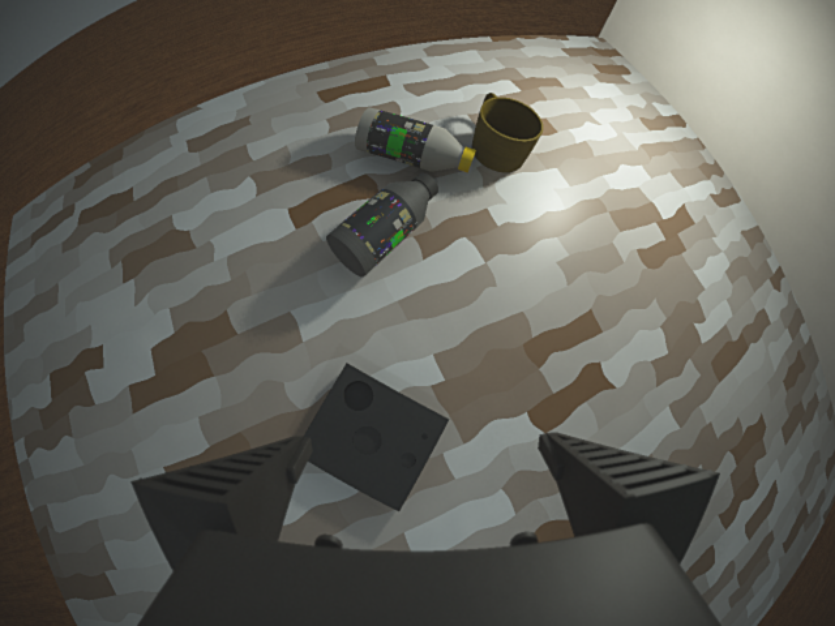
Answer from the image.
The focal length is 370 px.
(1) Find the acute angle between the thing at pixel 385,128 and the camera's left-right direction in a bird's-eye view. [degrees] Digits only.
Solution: 19
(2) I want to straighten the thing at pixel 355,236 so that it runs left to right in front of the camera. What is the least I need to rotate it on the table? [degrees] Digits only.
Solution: 49
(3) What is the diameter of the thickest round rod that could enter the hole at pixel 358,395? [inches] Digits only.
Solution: 1
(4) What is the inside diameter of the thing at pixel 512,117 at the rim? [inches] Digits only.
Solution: 3
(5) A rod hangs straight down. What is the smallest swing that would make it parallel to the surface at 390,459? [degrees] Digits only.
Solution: 90
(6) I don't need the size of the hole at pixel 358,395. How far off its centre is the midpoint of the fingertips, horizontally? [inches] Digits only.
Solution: 2
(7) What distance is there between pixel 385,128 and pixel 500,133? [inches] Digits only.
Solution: 5
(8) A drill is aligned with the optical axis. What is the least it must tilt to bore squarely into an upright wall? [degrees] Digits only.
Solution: 71
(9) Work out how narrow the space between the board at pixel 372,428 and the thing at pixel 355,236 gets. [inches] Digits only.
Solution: 3
